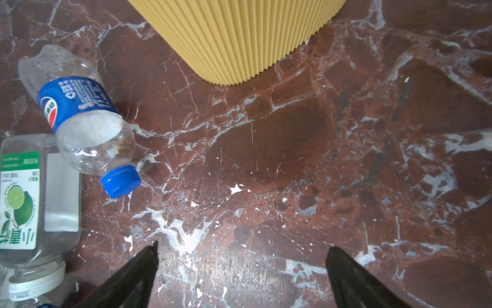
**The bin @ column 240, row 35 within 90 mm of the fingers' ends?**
Nope

